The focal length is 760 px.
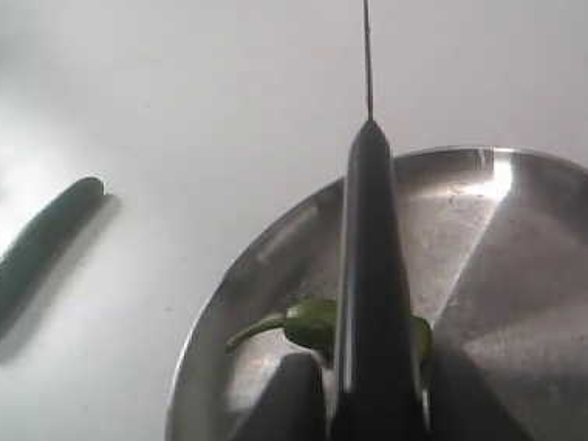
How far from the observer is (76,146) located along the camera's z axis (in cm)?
66.5

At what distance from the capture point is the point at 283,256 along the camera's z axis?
0.46 m

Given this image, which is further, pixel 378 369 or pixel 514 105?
pixel 514 105

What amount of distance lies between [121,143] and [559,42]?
352 millimetres

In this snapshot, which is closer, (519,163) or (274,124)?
(519,163)

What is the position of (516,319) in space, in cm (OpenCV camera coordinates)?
(10.8, 4.8, 36.6)

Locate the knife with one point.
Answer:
(369, 229)

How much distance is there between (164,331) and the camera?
468 mm

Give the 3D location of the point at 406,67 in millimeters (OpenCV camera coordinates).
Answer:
(81, -110, 544)

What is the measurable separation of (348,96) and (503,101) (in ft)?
0.39

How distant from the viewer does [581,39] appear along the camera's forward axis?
0.48 meters

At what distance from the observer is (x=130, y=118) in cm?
65.9

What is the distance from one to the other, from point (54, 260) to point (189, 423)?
0.713 ft

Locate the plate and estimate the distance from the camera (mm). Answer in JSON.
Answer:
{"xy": [562, 307], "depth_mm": 359}

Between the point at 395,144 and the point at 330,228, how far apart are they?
0.08 meters

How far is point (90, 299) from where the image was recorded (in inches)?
20.37

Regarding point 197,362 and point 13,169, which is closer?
point 197,362

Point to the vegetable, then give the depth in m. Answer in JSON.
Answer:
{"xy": [307, 325], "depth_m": 0.405}

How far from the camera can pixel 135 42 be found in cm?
75.6

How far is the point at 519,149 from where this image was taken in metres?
0.44
